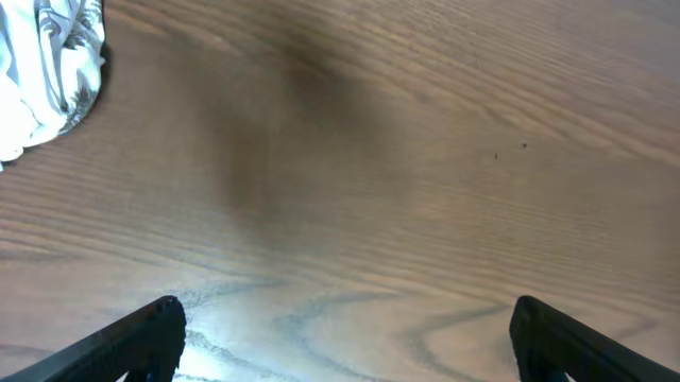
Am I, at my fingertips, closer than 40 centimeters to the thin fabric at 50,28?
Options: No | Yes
Yes

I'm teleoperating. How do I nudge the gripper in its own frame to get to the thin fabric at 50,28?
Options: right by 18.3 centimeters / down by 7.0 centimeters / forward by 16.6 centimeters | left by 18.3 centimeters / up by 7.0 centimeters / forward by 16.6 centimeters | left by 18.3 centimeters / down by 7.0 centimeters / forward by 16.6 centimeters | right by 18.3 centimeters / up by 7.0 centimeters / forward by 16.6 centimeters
left by 18.3 centimeters / up by 7.0 centimeters / forward by 16.6 centimeters

